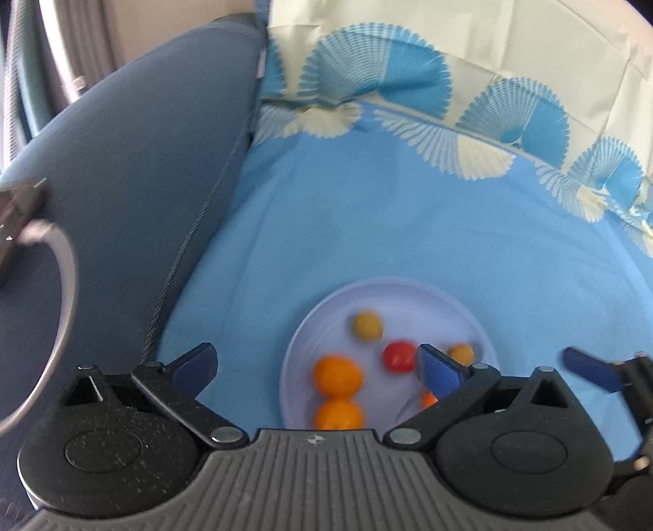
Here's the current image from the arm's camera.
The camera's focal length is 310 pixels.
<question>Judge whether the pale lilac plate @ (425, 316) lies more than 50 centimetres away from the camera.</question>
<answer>no</answer>
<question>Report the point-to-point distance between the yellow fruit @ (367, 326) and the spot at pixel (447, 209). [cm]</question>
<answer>20.9</answer>
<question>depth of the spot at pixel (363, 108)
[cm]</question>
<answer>44.3</answer>
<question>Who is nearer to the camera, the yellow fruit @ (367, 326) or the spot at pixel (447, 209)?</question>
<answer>yellow fruit @ (367, 326)</answer>
